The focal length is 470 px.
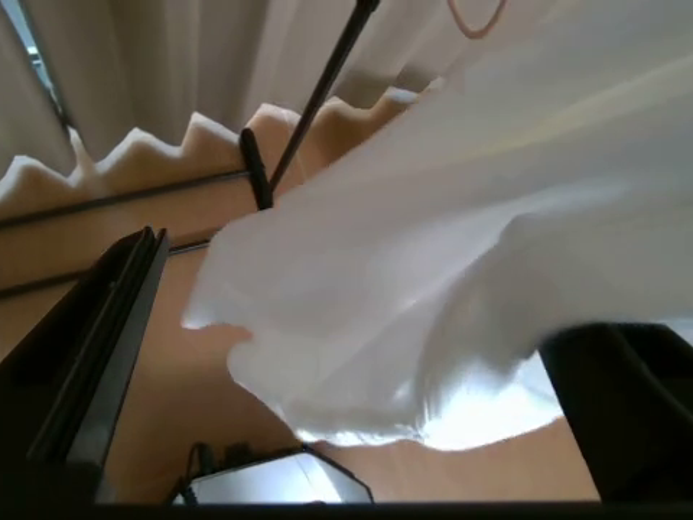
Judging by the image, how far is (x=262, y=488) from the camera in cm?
85.6

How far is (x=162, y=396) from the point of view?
3.474 ft

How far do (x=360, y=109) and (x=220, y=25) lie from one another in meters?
0.58

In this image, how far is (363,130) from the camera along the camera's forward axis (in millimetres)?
1410

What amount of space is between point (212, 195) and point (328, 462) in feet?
2.32

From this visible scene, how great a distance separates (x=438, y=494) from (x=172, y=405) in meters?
0.71

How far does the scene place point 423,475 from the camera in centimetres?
123.4

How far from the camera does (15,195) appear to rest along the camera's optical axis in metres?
1.04

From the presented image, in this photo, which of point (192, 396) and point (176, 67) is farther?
point (192, 396)

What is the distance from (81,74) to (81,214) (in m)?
0.41

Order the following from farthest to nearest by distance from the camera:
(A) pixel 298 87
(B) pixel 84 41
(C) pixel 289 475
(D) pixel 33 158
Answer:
(A) pixel 298 87
(D) pixel 33 158
(C) pixel 289 475
(B) pixel 84 41

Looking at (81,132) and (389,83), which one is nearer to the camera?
(81,132)

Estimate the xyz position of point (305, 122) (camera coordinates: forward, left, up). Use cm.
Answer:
(84.2, 7.5, 24.7)

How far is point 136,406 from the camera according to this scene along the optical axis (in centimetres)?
103.4

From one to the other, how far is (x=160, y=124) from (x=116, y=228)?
27.5 centimetres

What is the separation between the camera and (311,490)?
2.903 ft

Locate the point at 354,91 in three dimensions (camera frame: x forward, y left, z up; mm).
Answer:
(1319, -20, 468)

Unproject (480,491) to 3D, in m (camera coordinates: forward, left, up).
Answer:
(1.275, -0.348, -0.611)

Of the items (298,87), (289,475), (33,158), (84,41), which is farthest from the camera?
(298,87)

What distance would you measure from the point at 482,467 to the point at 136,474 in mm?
883

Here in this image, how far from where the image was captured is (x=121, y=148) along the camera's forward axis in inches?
45.35

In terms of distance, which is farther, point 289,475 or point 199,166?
point 199,166

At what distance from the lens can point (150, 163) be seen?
1.17 metres
